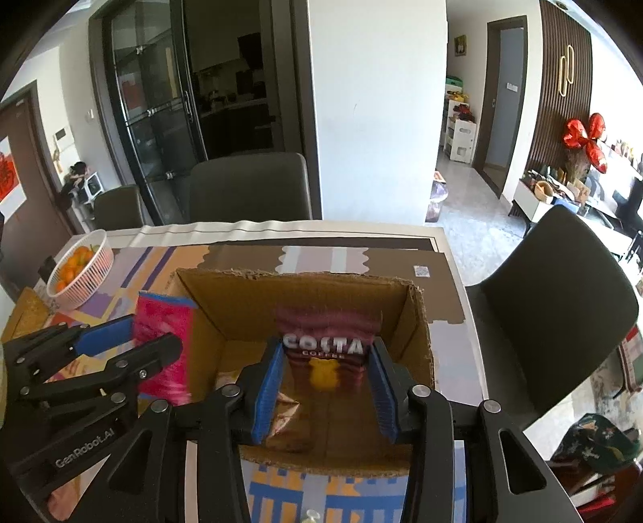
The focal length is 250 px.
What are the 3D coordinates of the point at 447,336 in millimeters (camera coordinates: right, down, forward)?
(177, 86, 321)

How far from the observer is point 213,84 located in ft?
8.217

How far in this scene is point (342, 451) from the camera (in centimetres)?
21.9

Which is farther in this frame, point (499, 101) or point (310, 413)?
point (499, 101)

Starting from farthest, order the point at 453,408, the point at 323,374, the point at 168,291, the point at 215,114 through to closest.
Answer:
1. the point at 215,114
2. the point at 168,291
3. the point at 323,374
4. the point at 453,408

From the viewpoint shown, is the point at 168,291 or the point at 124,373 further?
the point at 168,291

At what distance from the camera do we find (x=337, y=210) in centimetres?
135.9

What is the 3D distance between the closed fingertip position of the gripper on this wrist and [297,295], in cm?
9.9

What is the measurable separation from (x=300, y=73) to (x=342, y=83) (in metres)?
0.193

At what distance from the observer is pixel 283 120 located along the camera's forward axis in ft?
3.918

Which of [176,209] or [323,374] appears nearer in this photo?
[323,374]

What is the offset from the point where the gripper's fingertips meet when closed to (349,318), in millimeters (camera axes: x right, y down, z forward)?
(11, -16, -8)

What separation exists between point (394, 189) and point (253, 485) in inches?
51.69

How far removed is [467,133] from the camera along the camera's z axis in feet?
7.898

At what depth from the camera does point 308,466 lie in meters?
0.112

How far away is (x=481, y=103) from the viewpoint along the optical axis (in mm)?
2020

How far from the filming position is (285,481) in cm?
20.5

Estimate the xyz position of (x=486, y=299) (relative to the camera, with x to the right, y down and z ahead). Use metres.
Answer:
(0.475, 0.067, 0.619)

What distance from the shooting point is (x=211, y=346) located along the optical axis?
0.287 metres

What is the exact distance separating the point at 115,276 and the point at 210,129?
2.886m

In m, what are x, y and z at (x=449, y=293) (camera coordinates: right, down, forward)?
(0.207, 0.027, 0.376)

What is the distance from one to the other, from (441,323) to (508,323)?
14.80 inches

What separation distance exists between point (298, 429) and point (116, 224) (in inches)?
35.20

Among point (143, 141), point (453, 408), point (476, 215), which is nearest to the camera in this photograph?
point (453, 408)

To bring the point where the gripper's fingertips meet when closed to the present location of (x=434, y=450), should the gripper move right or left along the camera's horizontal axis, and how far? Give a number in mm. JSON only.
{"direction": "right", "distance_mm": 28}

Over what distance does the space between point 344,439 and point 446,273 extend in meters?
0.323

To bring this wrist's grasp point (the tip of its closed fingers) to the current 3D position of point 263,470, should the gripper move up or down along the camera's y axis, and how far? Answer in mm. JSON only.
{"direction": "down", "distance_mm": 184}
